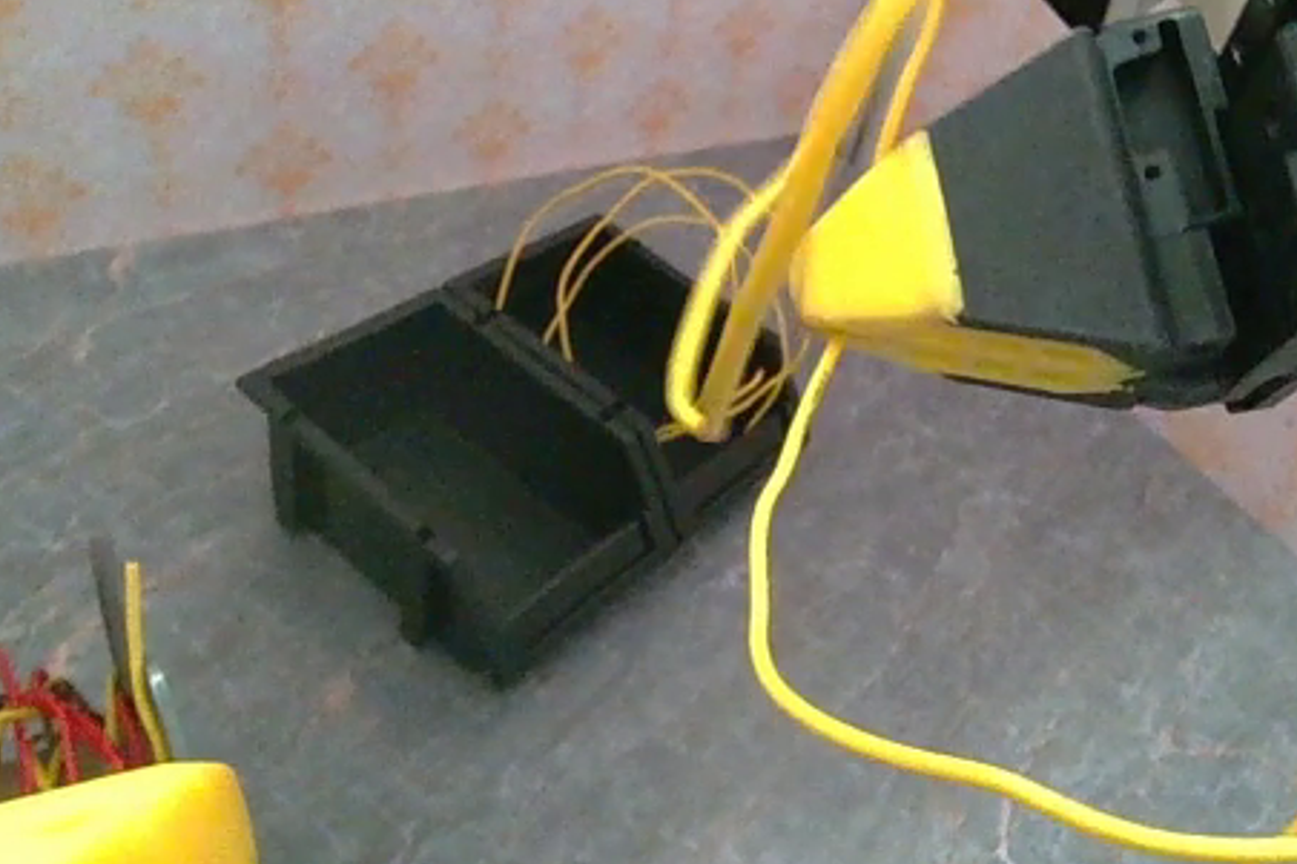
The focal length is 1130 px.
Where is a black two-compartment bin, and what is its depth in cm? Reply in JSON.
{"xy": [497, 480], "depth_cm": 60.3}
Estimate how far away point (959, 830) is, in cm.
52.4
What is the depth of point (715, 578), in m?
0.60
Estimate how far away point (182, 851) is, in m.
0.09
